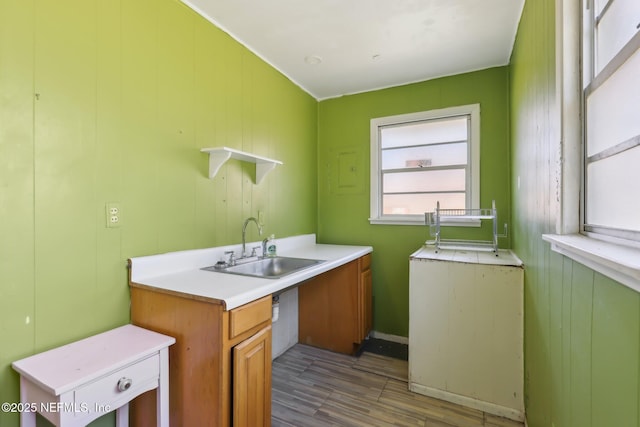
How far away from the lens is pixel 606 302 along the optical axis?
0.69 m

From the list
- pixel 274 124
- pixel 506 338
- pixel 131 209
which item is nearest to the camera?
pixel 131 209

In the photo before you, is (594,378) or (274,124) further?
(274,124)

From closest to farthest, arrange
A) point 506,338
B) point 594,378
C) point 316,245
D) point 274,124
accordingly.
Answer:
point 594,378, point 506,338, point 274,124, point 316,245

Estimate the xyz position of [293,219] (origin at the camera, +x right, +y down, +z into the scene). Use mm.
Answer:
(-257, 58, 2830)

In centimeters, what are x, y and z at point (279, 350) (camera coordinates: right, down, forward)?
(-35, 120, 255)

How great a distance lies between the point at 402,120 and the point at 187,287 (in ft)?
7.88

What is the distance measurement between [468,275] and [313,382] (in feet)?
4.39

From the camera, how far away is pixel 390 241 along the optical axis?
289cm

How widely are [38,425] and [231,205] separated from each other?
1377 millimetres

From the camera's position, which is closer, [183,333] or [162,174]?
[183,333]

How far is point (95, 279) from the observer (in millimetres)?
1339

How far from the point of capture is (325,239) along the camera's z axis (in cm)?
321

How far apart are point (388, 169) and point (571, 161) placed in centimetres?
201

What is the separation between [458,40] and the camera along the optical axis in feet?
7.03

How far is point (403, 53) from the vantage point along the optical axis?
2301 mm

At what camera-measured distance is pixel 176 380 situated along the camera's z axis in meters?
1.33

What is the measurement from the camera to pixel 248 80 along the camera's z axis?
227 cm

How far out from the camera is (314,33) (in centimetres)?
206

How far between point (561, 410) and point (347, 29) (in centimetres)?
228

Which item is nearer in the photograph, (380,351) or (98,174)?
(98,174)

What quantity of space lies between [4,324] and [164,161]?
944 mm

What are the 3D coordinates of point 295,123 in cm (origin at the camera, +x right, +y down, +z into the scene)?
(-24, -89, 289)
